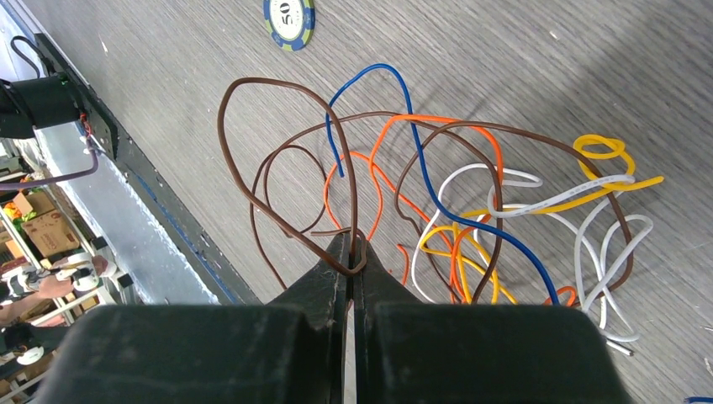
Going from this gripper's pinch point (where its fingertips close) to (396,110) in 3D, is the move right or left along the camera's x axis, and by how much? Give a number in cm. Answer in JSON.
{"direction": "right", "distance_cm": 2.3}

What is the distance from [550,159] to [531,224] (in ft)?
0.11

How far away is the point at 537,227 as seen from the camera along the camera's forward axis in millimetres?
166

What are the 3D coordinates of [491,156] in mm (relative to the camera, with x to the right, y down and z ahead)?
(60, -21, 165)

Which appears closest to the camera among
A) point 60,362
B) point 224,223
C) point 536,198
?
point 60,362

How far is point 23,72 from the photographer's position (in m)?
0.68

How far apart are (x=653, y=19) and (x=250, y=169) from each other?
0.27 meters

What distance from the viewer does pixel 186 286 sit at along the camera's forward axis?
1.863ft

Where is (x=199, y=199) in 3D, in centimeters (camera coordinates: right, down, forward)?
(-17.6, -0.5, 40.1)

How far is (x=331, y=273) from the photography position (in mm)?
103

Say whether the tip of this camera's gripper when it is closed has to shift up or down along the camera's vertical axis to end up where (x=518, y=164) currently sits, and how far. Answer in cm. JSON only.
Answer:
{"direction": "up", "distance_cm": 3.4}

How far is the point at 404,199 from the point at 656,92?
120 millimetres

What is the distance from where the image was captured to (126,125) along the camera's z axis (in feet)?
1.49

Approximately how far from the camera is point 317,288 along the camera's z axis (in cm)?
9.1

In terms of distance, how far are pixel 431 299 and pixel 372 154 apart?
0.10 metres

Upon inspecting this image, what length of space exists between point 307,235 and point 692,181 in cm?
23.2

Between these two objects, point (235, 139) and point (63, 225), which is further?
point (63, 225)

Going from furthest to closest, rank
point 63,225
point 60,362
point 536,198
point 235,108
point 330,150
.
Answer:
point 63,225
point 235,108
point 330,150
point 536,198
point 60,362

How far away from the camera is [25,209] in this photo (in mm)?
3235

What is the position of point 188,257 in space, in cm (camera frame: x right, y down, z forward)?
(-23.4, 7.5, 49.8)

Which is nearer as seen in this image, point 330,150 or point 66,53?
point 330,150

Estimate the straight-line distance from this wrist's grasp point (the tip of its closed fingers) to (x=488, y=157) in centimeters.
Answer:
7.5

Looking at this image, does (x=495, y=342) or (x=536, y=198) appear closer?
(x=495, y=342)

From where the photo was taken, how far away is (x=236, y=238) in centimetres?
38.2

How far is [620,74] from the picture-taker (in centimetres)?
12.4

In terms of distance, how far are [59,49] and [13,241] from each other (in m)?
3.74

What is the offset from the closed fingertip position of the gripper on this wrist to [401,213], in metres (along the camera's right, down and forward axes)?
(0.028, -0.011, 0.065)
